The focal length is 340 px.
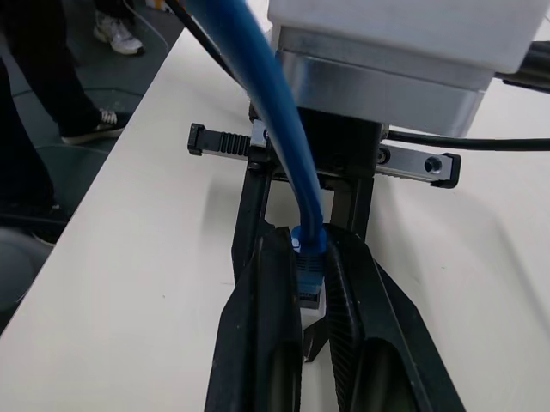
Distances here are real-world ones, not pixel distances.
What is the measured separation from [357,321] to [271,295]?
17mm

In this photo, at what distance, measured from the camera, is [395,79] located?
69mm

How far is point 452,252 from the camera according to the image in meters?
0.188

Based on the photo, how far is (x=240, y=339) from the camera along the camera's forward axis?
0.199ft

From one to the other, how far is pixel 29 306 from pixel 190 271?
0.069 metres

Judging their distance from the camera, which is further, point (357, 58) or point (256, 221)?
point (256, 221)

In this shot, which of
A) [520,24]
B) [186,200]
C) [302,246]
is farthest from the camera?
[186,200]

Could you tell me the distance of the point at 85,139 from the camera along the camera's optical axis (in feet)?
3.149

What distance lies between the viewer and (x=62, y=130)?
949 millimetres

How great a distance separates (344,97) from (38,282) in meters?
0.154

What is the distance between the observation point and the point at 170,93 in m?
0.229

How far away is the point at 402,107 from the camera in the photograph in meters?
0.073

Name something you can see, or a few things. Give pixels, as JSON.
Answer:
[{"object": "blue cable", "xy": [257, 78]}]

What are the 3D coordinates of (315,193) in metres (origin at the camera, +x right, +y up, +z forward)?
(0.009, 0.003, 0.072)

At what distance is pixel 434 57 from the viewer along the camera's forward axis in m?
0.065

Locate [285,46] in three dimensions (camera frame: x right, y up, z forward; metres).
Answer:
(0.003, 0.033, 0.069)

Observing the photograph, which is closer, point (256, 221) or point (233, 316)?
point (233, 316)

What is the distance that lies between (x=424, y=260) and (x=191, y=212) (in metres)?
0.128
